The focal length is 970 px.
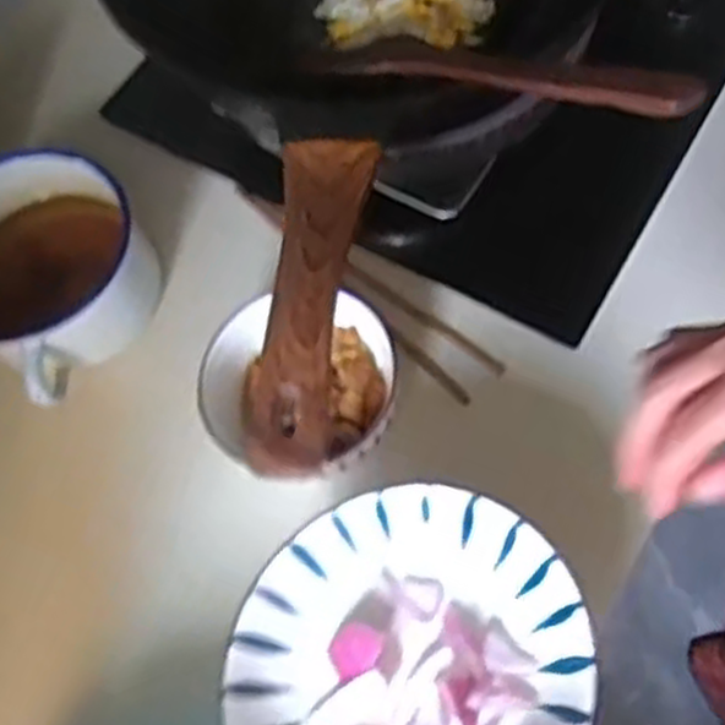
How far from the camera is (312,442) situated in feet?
1.404

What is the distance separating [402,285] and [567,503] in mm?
185

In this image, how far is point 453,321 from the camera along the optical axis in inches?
26.00

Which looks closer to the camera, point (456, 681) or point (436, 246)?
point (456, 681)

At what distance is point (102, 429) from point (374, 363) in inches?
8.50

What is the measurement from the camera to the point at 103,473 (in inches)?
28.26

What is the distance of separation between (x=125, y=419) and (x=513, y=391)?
0.279 metres

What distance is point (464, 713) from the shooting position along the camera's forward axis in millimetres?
487

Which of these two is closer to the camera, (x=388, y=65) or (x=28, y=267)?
(x=388, y=65)

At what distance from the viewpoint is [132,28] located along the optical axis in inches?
22.60

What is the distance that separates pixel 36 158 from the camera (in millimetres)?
661

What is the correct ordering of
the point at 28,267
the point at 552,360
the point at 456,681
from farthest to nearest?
the point at 28,267 → the point at 552,360 → the point at 456,681

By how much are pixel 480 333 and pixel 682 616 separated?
83.6cm

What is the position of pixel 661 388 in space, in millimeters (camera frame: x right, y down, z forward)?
(134, 12, 425)

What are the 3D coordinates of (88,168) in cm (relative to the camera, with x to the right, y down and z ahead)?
(-18.0, -13.1, 67.0)

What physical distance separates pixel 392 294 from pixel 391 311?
0.54 inches

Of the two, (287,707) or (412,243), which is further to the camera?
(412,243)

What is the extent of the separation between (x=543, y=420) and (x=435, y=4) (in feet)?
0.975

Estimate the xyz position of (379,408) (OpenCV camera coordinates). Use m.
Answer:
(0.012, 0.028, 0.615)

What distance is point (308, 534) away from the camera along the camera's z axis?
535 millimetres

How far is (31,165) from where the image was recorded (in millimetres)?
660

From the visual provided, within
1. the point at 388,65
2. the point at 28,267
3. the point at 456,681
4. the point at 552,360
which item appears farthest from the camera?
the point at 28,267

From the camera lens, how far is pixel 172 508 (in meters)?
0.729
